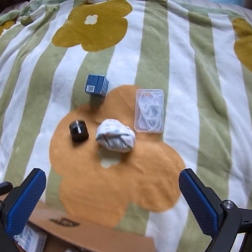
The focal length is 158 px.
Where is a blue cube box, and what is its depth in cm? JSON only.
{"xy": [96, 85], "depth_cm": 30.2}
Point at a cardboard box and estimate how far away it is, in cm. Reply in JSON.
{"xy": [100, 238], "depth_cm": 19.2}
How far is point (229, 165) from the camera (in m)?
0.220
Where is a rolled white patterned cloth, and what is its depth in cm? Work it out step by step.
Position in the image: (115, 136)
Endpoints: (98, 126), (133, 147)
Size in pixels = sqrt((133 - 98)**2 + (147 - 126)**2) = 41 px
Actual size ~ 7.1 cm
Distance from the camera = focal length * actual size / size in pixels = 158 * 7.1 / 41 = 27.4 cm
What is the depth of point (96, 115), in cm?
33.3
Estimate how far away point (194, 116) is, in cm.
27.6
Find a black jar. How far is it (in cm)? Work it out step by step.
Position in the image: (79, 130)
Endpoints: (76, 120), (81, 142)
Size in pixels = sqrt((81 - 76)**2 + (142 - 120)**2) = 23 px
Actual size ~ 4.6 cm
Distance from the camera = focal length * actual size / size in pixels = 158 * 4.6 / 23 = 31.6 cm
